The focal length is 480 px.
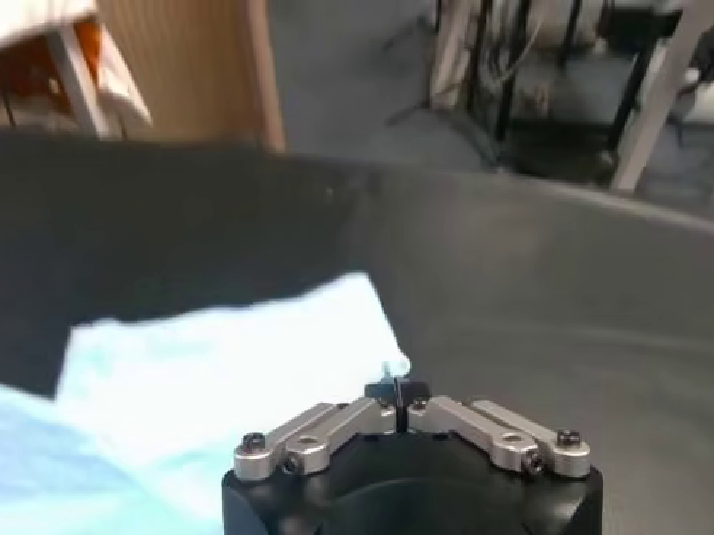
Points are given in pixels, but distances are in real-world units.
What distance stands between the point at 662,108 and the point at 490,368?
4.569 feet

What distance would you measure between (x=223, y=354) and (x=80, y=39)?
3.264 ft

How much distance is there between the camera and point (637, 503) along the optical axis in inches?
7.63

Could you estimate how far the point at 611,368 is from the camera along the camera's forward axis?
243 millimetres

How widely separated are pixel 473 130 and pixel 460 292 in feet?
6.780

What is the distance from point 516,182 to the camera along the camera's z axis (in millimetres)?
368

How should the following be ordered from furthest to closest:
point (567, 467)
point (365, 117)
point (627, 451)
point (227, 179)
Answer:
point (365, 117) → point (227, 179) → point (627, 451) → point (567, 467)

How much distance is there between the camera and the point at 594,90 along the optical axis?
253.8 cm

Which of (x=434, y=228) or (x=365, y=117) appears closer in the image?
(x=434, y=228)

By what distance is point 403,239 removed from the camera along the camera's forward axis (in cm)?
32.0

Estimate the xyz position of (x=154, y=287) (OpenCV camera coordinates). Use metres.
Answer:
(-0.121, 0.012, 0.290)

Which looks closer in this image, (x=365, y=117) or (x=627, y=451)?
(x=627, y=451)

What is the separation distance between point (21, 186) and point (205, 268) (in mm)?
185

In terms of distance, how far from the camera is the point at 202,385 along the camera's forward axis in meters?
0.249

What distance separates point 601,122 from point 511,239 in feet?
6.893

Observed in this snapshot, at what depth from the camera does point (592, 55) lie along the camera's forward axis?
2.919 m

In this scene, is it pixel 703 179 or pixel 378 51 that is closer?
pixel 703 179

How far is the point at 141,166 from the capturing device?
38.8 centimetres

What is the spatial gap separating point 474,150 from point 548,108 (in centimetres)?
64.1

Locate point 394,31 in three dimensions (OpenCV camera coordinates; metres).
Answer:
(0.258, -1.601, 3.246)

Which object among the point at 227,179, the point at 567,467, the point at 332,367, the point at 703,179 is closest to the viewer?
the point at 567,467

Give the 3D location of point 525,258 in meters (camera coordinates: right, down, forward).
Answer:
(0.109, -0.006, 0.306)

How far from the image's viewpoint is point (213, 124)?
184.3 cm
